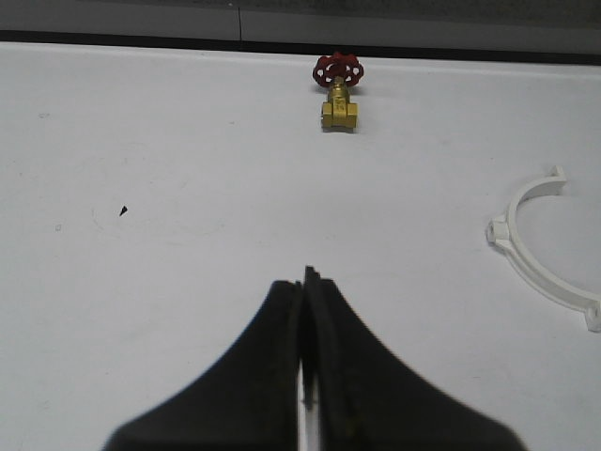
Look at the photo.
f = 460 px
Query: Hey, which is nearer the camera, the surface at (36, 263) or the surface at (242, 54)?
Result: I'd say the surface at (36, 263).
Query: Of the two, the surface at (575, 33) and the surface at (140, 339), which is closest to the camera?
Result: The surface at (140, 339) is closer to the camera.
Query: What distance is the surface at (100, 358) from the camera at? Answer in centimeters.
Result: Around 31.7 centimeters.
